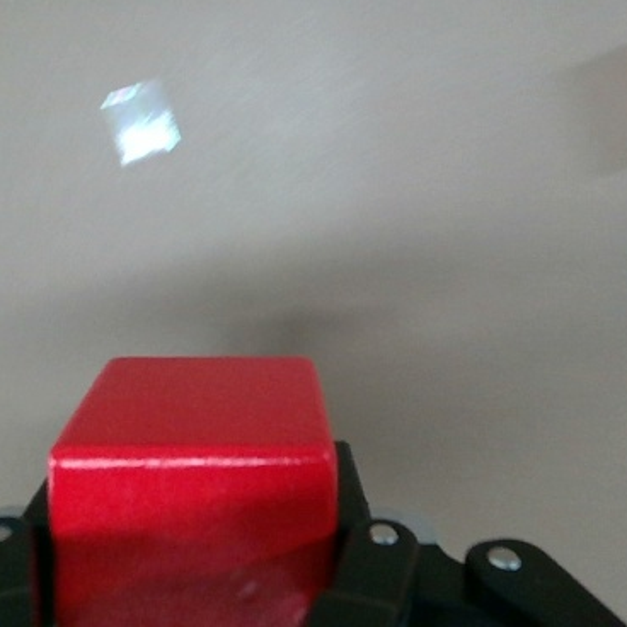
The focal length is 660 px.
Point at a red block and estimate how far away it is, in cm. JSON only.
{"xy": [193, 472], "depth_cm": 11.7}
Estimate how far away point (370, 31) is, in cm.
28.6
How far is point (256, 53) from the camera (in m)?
0.287
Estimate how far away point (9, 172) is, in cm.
29.2
